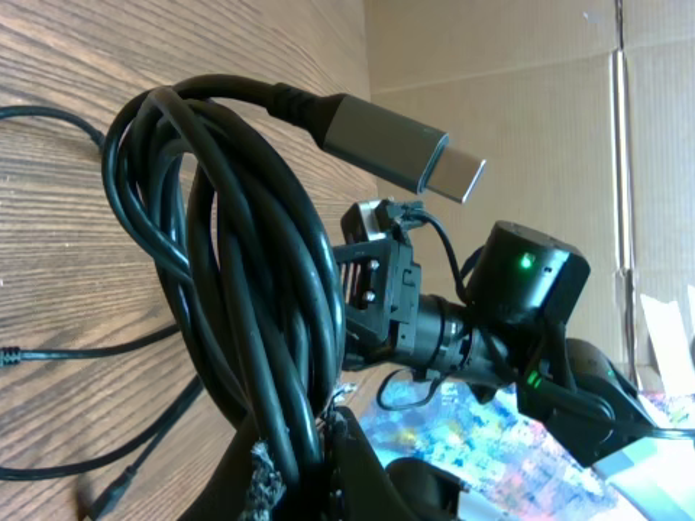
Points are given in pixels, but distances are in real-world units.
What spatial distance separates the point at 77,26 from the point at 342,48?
0.585 meters

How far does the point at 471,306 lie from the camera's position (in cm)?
36.1

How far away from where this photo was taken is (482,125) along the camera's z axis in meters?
0.919

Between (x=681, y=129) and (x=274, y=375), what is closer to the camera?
(x=274, y=375)

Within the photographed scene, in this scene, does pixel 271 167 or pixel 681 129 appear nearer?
pixel 271 167

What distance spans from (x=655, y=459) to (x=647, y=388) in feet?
2.079

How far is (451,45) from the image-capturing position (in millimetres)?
924

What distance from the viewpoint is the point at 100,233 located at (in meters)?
0.269

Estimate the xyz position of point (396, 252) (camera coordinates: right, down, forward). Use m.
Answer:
(0.030, -0.005, 0.302)

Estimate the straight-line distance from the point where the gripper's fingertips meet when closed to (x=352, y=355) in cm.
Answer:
25.2

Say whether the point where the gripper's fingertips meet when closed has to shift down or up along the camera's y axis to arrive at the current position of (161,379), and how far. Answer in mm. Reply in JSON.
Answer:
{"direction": "down", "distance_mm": 48}

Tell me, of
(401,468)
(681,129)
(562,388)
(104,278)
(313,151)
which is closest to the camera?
(104,278)

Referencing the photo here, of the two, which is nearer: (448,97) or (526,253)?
(526,253)

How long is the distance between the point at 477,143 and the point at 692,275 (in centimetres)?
43.2

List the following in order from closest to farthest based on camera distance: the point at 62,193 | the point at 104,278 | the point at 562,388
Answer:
the point at 62,193
the point at 104,278
the point at 562,388

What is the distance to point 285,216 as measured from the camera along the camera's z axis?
8.2 centimetres

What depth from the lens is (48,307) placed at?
23.2 cm

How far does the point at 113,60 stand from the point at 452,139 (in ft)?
2.450

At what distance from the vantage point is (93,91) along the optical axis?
26.8cm

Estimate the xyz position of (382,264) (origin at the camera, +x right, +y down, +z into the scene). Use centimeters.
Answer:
(2.1, 0.2, 29.8)

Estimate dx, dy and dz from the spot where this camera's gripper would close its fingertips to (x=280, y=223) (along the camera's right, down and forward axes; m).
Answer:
(-0.003, -0.040, -0.014)

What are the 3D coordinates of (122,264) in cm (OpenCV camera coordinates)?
(-14.1, 0.2, 28.5)

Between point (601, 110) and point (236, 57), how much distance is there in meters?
0.701

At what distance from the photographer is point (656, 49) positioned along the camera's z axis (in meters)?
0.833

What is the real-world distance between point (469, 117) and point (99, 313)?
82.0cm

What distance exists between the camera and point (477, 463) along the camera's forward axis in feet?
3.269

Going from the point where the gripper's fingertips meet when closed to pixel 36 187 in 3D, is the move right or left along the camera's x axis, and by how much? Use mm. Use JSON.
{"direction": "left", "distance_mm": 151}
